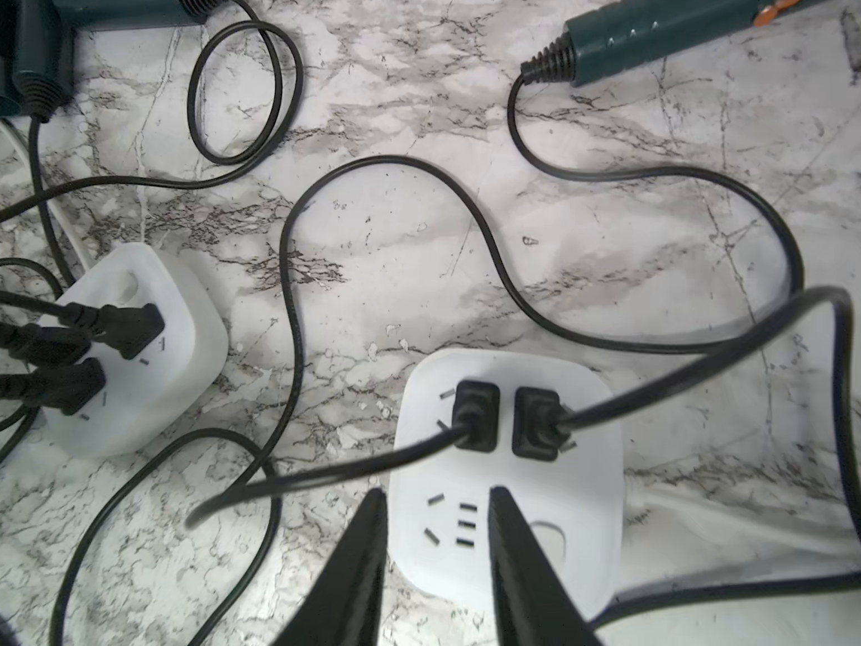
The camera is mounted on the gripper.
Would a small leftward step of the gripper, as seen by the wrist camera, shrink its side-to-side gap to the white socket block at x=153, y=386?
Yes
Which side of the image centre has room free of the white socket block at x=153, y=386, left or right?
Right
